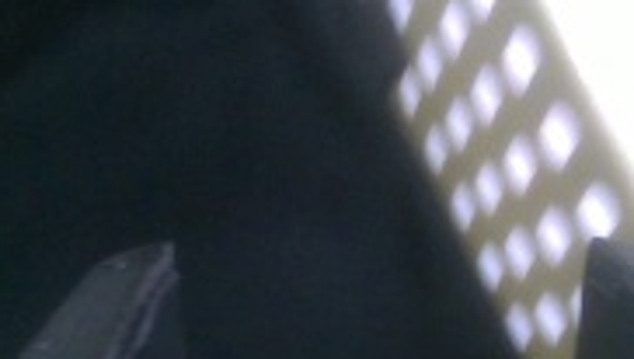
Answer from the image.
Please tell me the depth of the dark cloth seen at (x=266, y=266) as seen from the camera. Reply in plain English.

The depth of the dark cloth seen at (x=266, y=266) is 19.0 cm.

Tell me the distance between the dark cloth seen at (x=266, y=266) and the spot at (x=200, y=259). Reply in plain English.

From the dark cloth seen at (x=266, y=266) to the spot at (x=200, y=259) it is 1.7 cm.

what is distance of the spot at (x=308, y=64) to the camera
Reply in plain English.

The spot at (x=308, y=64) appears at a camera distance of 20.3 cm.

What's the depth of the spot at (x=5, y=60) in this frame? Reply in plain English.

In camera coordinates, the spot at (x=5, y=60) has a depth of 19.4 cm.

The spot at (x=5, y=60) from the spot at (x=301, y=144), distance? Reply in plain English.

distance from the spot at (x=5, y=60) to the spot at (x=301, y=144) is roughly 7.8 cm

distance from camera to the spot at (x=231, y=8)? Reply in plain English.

From the viewpoint of this photo, the spot at (x=231, y=8) is 20.7 cm away.

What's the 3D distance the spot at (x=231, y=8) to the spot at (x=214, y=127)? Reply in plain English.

The estimated distance from the spot at (x=214, y=127) to the spot at (x=231, y=8) is 3.4 cm.

